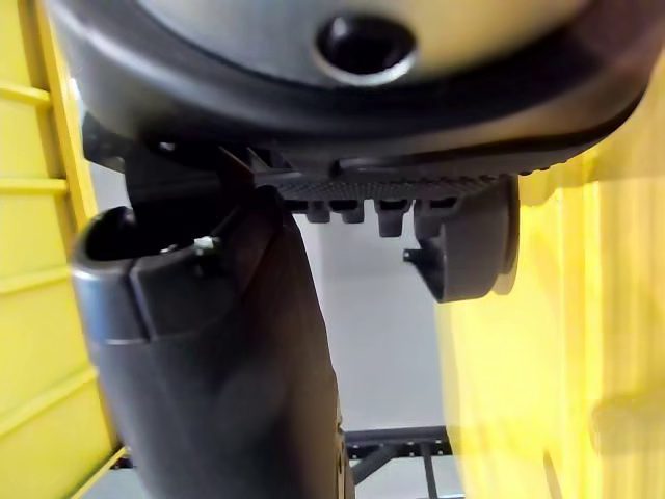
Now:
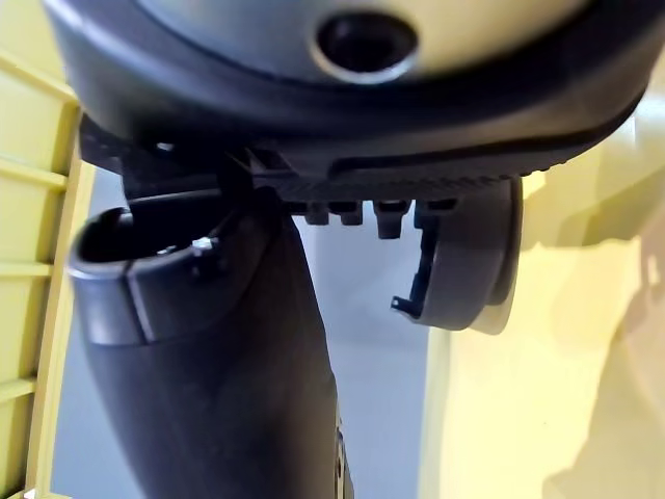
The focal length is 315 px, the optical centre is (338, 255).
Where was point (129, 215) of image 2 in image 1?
on the gripper
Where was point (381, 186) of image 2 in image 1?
on the gripper
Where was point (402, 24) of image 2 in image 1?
on the gripper
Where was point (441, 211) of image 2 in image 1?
on the gripper
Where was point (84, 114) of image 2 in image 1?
on the gripper
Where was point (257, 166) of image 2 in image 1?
on the gripper
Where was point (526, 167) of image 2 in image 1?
on the gripper
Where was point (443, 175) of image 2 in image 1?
on the gripper
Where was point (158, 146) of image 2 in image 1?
on the gripper
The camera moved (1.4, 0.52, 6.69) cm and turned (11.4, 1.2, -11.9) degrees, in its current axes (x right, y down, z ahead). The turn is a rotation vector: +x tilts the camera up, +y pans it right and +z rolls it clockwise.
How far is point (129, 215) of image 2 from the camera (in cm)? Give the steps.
In image 1: it moves with the camera, so can't triangulate
Estimated depth ≈ 6.0 cm
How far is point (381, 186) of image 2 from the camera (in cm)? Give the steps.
In image 1: it moves with the camera, so can't triangulate
Estimated depth ≈ 7.1 cm
